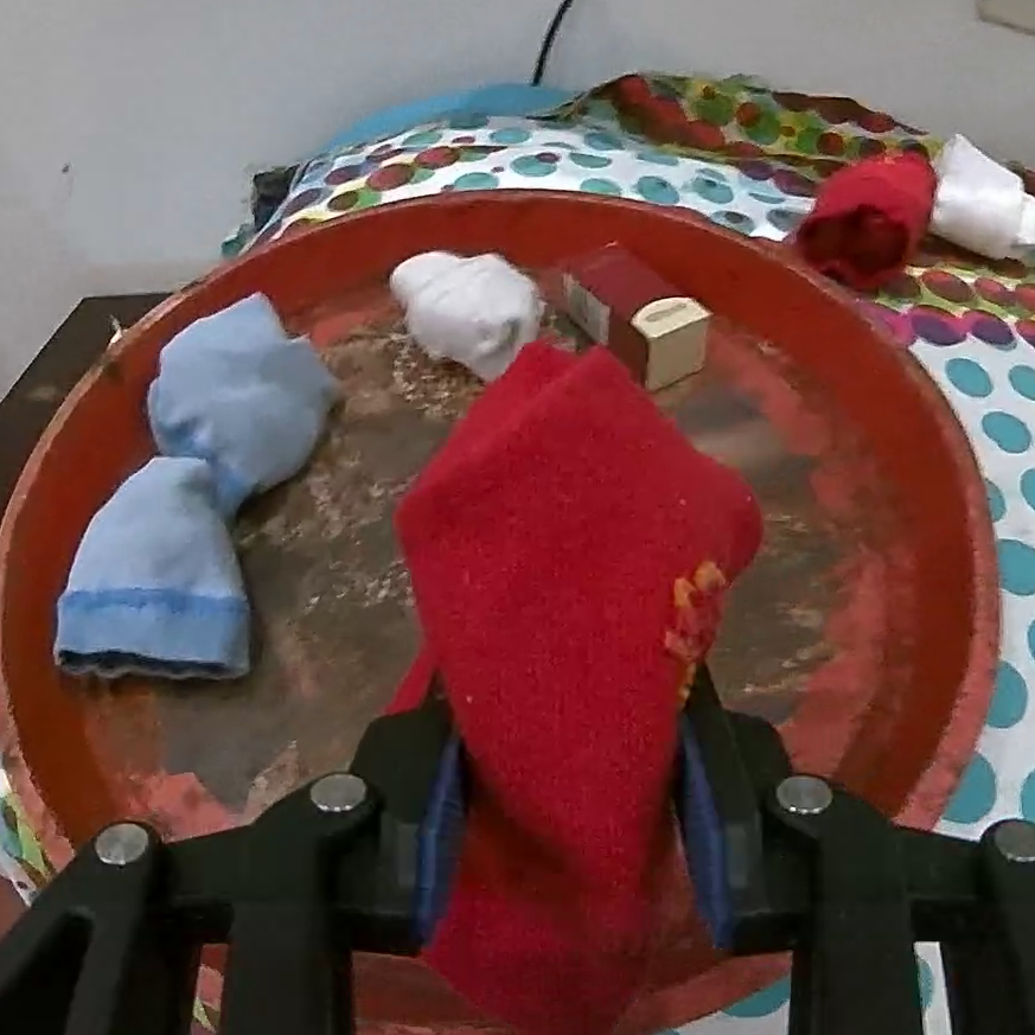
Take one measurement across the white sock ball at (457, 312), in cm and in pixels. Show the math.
Real size ≈ 4.7 cm
Endpoints: (427, 353), (500, 256)
Size in the image = √((500 − 427)² + (353 − 256)²) = 121 px
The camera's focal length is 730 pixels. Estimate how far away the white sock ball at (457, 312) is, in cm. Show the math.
Distance = focal length × real size ÷ size in the image = 730 × 4.7 ÷ 121 = 28.4 cm
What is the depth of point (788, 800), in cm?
7.3
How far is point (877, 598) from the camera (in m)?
0.215
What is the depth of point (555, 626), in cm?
9.3
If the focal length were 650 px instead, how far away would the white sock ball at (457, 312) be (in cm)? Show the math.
Distance = focal length × real size ÷ size in the image = 650 × 4.7 ÷ 121 = 25.2 cm
